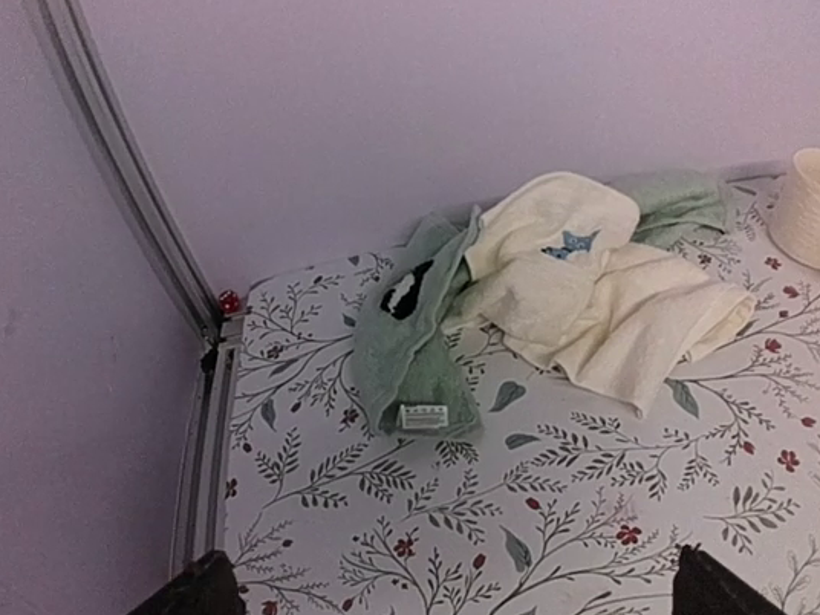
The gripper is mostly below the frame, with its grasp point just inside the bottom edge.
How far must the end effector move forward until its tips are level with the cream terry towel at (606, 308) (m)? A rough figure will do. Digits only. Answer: 0.31
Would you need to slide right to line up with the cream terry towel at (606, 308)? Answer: yes
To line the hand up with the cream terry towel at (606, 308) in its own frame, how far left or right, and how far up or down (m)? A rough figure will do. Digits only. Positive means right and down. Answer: [0.12, 0.08]
